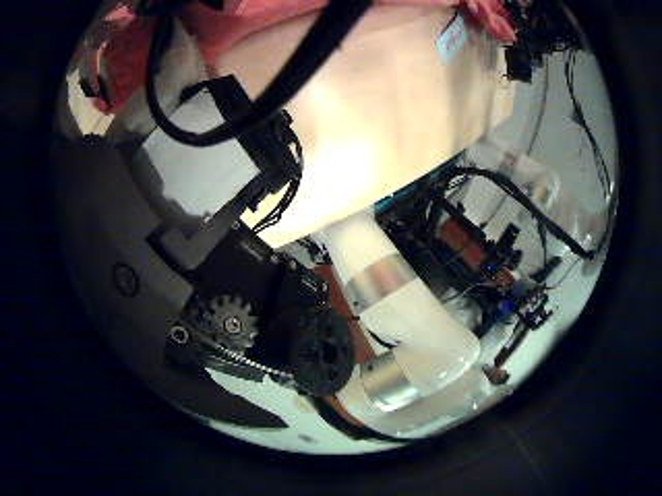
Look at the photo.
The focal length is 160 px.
the surface at <342, 168> distance from lens (centimetres):
17.1
depth margin the surface at <408, 149> over the surface at <354, 129> (centimetres):
5.0
farthest of the surface at <466, 149> and the surface at <385, 106>:
surface at <466, 149>
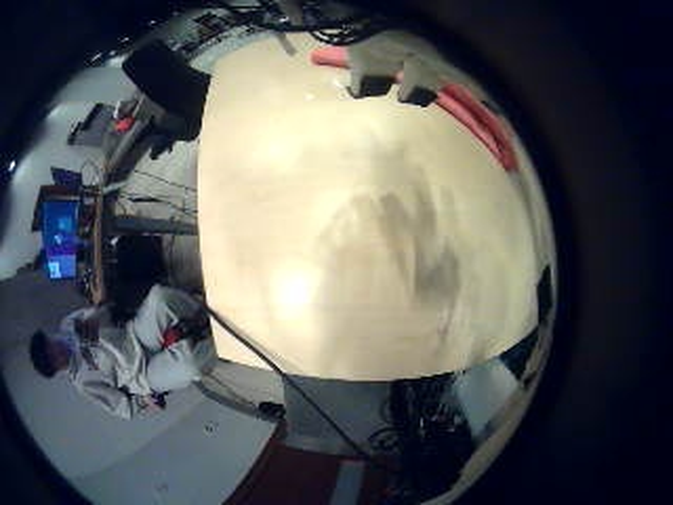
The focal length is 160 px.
the surface at <194, 280> distance from lens (centimetres):
134.6
depth margin the surface at <156, 173> over the surface at <213, 188> (centimetres):
127.6
farthest of the surface at <388, 171> and the surface at <200, 289>:
surface at <200, 289>
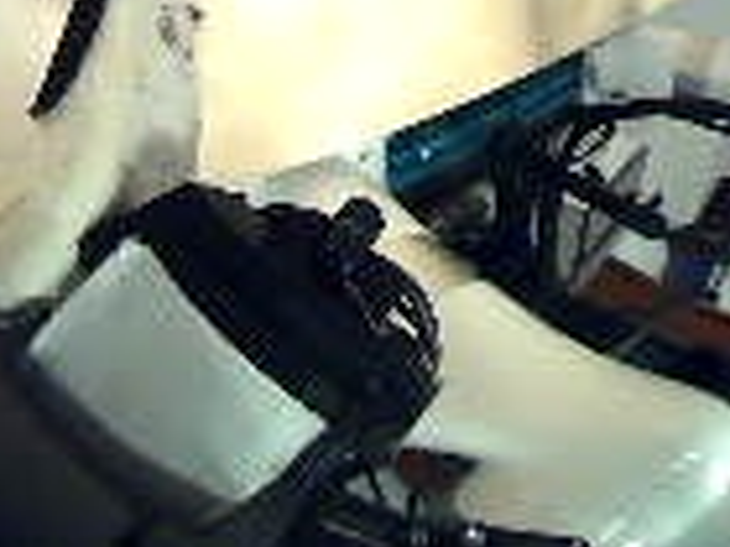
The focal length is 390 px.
the surface at <685, 138> distance from lens (centimetres):
111.6
depth margin the surface at <466, 39> over the surface at <492, 309> (centimetres):
4.2
farthest of the surface at <372, 65> and the surface at <690, 75>:
surface at <690, 75>
